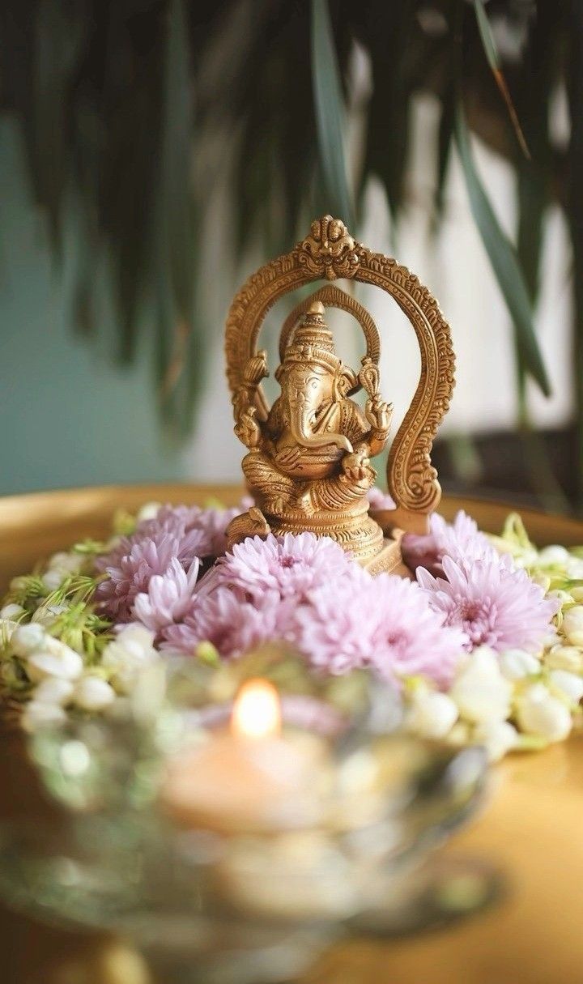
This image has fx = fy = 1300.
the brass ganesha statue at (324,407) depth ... 45.4 centimeters
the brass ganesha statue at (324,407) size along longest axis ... 12.4 centimeters
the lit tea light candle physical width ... 3.6 centimeters
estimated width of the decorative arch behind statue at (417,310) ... 8.5 centimeters
